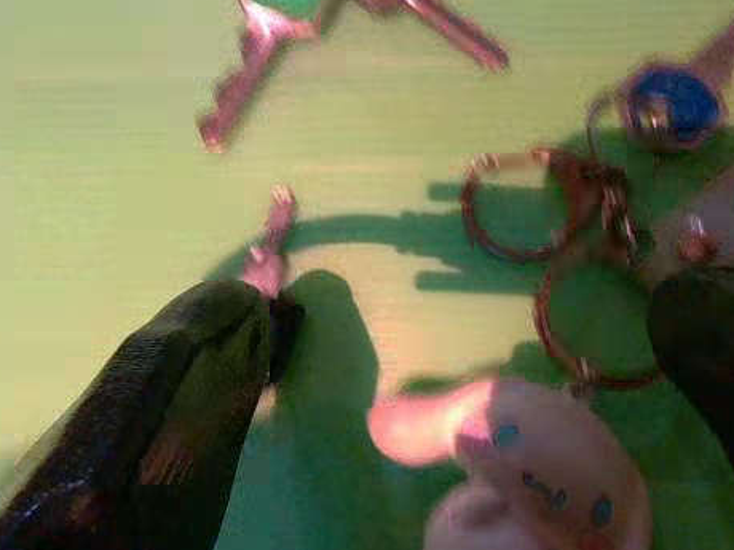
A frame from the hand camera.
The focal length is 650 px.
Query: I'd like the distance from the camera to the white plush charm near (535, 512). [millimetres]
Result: Looks like 93 millimetres.
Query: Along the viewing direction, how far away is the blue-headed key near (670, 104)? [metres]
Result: I'd estimate 0.119 metres.
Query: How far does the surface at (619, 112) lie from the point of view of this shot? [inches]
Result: The depth is 4.9 inches.
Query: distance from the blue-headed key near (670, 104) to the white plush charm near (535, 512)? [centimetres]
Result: Around 8.1 centimetres.
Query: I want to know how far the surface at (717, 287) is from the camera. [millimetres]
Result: I'd estimate 86 millimetres.
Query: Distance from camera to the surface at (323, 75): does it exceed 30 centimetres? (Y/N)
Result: N
